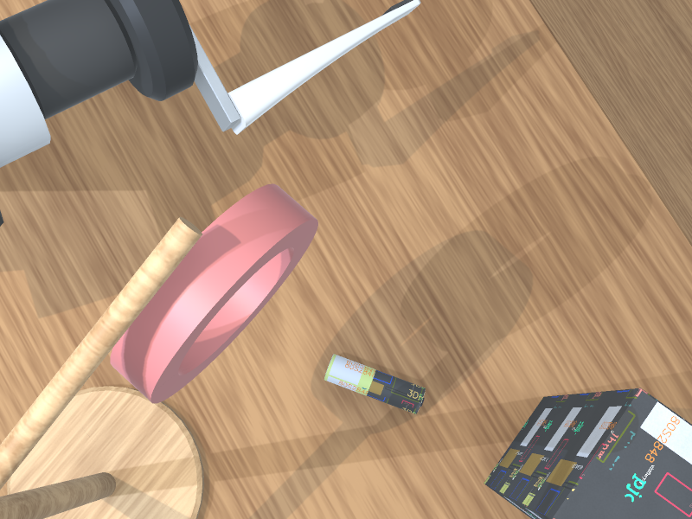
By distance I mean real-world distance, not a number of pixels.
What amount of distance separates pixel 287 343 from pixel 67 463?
0.16 m

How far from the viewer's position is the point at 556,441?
52.0 centimetres

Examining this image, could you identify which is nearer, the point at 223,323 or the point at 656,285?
the point at 223,323

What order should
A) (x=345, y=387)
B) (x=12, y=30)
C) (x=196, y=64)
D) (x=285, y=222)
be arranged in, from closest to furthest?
(x=285, y=222)
(x=12, y=30)
(x=196, y=64)
(x=345, y=387)

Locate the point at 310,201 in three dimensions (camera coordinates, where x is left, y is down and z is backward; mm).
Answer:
(25, -40, -672)

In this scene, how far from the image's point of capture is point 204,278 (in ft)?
1.26

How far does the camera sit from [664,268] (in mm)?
664

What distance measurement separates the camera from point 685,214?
1.47 metres

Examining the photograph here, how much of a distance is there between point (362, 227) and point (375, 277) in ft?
0.12

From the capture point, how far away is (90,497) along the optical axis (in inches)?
22.39

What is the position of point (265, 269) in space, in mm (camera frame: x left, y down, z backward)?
(39, 5, -470)

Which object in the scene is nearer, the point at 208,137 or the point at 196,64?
the point at 196,64

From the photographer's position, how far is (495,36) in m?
0.69

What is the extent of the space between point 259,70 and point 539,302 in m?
0.25

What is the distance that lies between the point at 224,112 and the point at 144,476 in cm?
26.9

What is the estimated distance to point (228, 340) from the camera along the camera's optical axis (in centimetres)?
47.7

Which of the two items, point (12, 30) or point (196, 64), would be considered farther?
point (196, 64)

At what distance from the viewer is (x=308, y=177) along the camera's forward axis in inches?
26.55

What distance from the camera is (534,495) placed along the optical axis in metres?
0.48

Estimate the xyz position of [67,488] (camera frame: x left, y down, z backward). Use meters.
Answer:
(0.151, 0.124, -0.528)

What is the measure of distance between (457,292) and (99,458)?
26.0cm

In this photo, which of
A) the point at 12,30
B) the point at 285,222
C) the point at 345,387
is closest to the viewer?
the point at 285,222

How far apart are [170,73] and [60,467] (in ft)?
0.97
